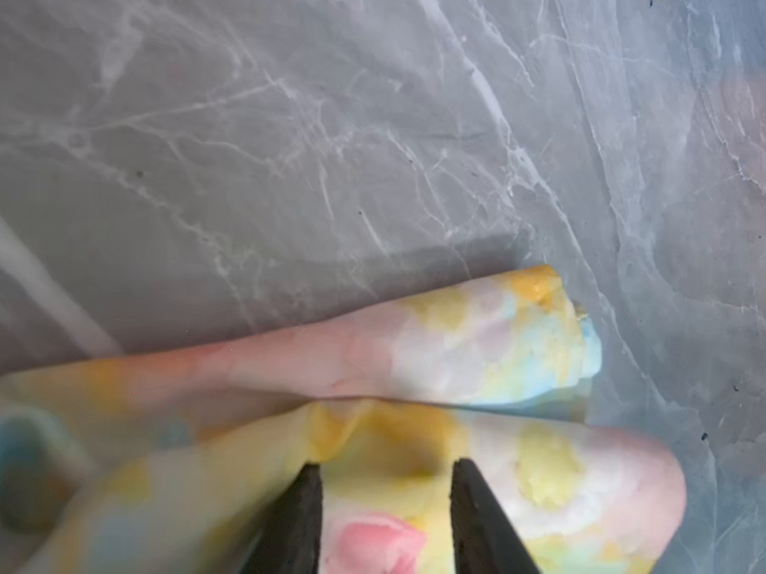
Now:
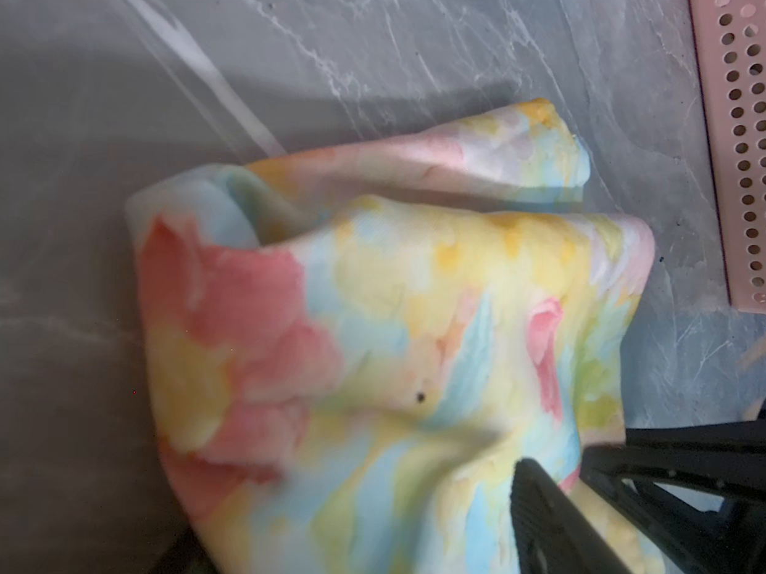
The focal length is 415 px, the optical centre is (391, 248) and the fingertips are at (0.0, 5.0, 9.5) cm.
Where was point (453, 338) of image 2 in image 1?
out of view
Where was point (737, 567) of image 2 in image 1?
out of view
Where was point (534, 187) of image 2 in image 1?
[502, 395]
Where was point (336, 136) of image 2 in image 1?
[212, 327]
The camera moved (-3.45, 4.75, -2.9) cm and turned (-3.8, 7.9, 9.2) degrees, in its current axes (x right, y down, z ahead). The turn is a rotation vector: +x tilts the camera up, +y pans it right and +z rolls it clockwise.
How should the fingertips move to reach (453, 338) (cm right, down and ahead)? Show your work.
Match in image 1: out of view, so can't triangulate
Estimated depth ≈ 9.5 cm
Right of the camera ≈ 1.4 cm
Down from the camera ≈ 1.9 cm
Offset = (right, down, depth) - fingertips = (1.4, 1.9, 9.5) - (0.0, 5.0, 9.5) = (1.4, -3.1, 0.0) cm
Is that point where the fingertips would close? no
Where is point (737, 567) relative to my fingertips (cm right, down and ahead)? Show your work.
Match in image 1: out of view, so can't triangulate
Estimated depth ≈ 15.9 cm
Right of the camera ≈ 13.3 cm
Down from the camera ≈ 11.5 cm
Offset = (right, down, depth) - fingertips = (13.3, 11.5, 15.9) - (0.0, 5.0, 9.5) = (13.3, 6.5, 6.4) cm
Is that point where the fingertips would close? no
